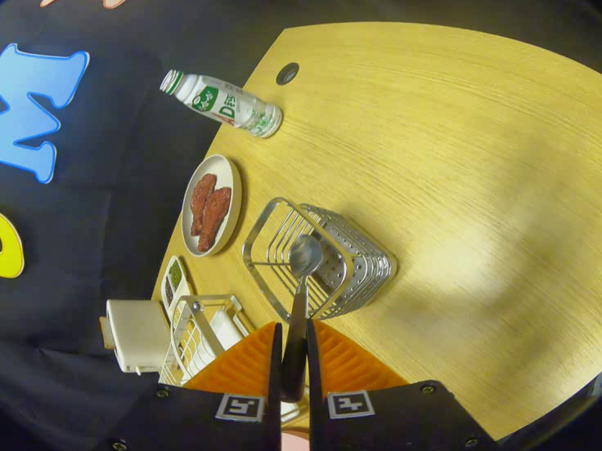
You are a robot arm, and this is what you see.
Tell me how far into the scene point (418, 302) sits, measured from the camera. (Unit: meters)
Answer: The camera is separated from point (418, 302) by 0.220 m.
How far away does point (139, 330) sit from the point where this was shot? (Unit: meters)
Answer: Seen from the camera, point (139, 330) lies at a depth of 0.492 m.
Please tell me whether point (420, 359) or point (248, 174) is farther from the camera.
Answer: Depth comparison of point (420, 359) and point (248, 174): the farther is point (248, 174).
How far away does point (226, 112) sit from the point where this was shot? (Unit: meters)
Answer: The picture puts point (226, 112) at a depth of 0.339 m.
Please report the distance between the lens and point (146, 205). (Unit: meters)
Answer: Point (146, 205) sits 0.623 m from the camera.
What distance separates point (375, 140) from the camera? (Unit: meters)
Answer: From the viewpoint of this photo, point (375, 140) is 0.277 m away.
